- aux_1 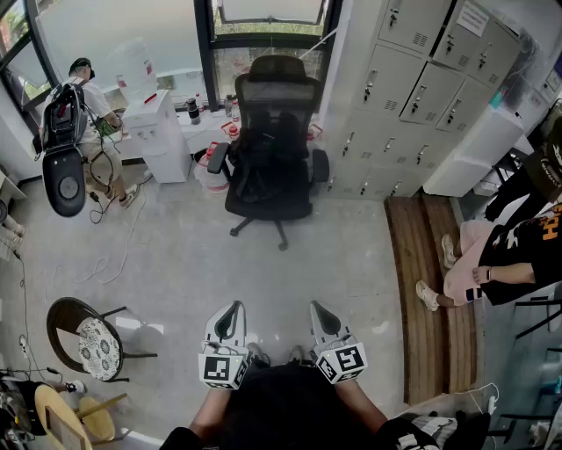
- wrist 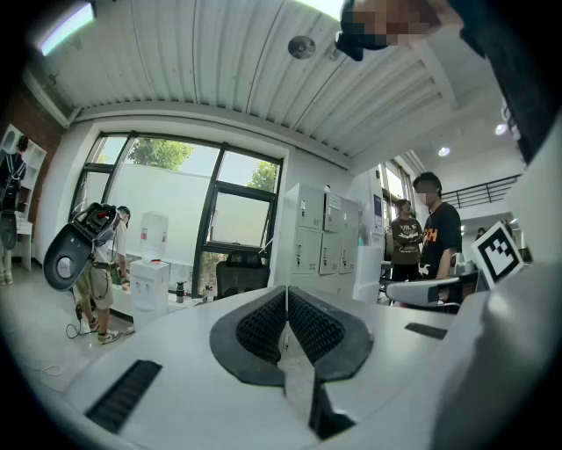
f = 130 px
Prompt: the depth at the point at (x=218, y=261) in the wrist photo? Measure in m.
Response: 1.58 m

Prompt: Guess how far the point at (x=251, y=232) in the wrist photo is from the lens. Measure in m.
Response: 1.91 m

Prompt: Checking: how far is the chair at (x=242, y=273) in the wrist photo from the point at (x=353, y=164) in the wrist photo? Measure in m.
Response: 2.47 m

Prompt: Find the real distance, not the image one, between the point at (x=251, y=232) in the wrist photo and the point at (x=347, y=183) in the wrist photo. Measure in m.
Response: 1.83 m

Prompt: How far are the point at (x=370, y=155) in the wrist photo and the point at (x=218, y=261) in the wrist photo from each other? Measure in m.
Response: 2.79 m

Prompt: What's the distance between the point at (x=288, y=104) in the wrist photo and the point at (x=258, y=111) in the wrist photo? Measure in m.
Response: 0.44 m

